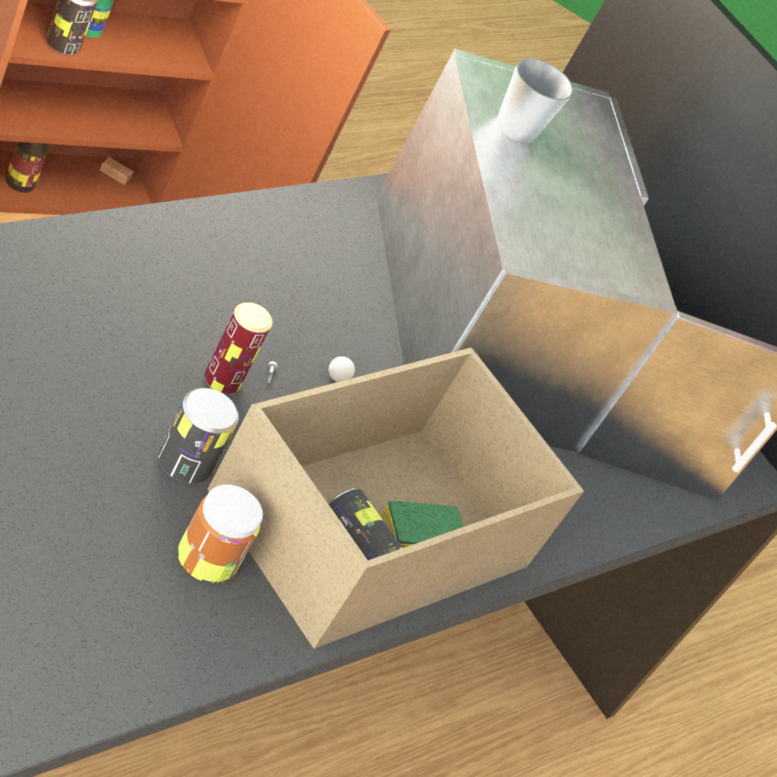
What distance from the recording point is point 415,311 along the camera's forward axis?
255.2 centimetres

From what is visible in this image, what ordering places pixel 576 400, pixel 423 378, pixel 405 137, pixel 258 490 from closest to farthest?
pixel 258 490
pixel 423 378
pixel 576 400
pixel 405 137

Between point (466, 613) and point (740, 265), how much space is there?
31.60 inches

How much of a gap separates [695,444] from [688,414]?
0.063 m

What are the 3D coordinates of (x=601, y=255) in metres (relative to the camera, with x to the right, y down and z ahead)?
(0.295, -0.185, 2.403)

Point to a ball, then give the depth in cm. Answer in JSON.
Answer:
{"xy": [341, 369], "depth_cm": 244.6}

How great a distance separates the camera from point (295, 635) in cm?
213.4

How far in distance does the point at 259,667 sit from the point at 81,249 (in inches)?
27.72

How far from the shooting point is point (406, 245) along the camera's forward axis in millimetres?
2636

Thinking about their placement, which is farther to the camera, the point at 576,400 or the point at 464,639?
the point at 464,639

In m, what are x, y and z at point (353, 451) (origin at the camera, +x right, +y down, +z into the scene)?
(-0.049, 0.087, 2.385)

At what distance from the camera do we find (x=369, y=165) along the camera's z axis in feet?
13.085

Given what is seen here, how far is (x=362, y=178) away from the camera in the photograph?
2.823 metres

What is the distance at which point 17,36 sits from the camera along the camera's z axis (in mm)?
3147

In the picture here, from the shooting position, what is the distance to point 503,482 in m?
2.362

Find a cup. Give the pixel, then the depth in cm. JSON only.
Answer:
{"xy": [533, 99], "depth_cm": 245.0}

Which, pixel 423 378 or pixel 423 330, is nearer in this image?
pixel 423 378

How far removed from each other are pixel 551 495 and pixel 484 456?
12.7cm

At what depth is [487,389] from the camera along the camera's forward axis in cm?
234.9
